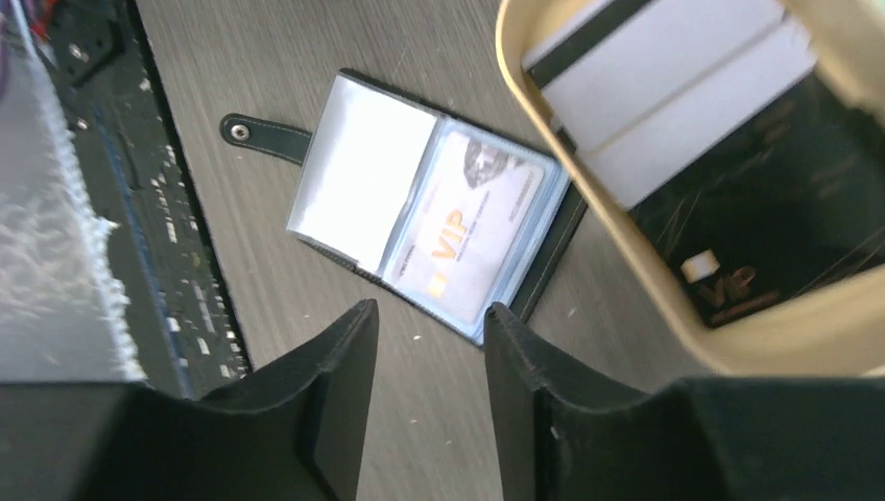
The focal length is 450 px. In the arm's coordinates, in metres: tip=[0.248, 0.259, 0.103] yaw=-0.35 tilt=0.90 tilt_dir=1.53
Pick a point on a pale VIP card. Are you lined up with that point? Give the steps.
Pale VIP card: at (477, 197)
Going straight down, the gripper lands at: (488, 287)
Error right in the image ≈ -0.006 m
Error up in the image ≈ 0.045 m
Image right, in the arm's axes = (cos(yaw), sin(yaw)) = (cos(-0.35), sin(-0.35)) = (0.939, -0.343)
Image up, in the arm's axes = (-sin(yaw), cos(yaw)) = (0.343, 0.939)
Move = error right · image right + error up · image up = -0.006 · (0.939, -0.343) + 0.045 · (0.343, 0.939) = (0.010, 0.044) m
Goal = tip + move = (0.248, 0.259) + (0.010, 0.044) = (0.258, 0.303) m
Distance to move = √(0.010² + 0.044²) = 0.045 m
Lined up (within 0.02 m)? 0.045 ≥ 0.02, so no
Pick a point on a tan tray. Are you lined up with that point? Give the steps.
Tan tray: at (815, 334)
Going straight down, the gripper lands at: (488, 287)
Error right in the image ≈ 0.130 m
Error up in the image ≈ -0.012 m
Image right, in the arm's axes = (cos(yaw), sin(yaw)) = (cos(-0.35), sin(-0.35)) = (0.939, -0.343)
Image up, in the arm's axes = (-sin(yaw), cos(yaw)) = (0.343, 0.939)
Move = error right · image right + error up · image up = 0.130 · (0.939, -0.343) + (-0.012) · (0.343, 0.939) = (0.118, -0.056) m
Goal = tip + move = (0.248, 0.259) + (0.118, -0.056) = (0.366, 0.203) m
Distance to move = √(0.118² + (-0.056)²) = 0.131 m
Lined up (within 0.02 m)? 0.131 ≥ 0.02, so no
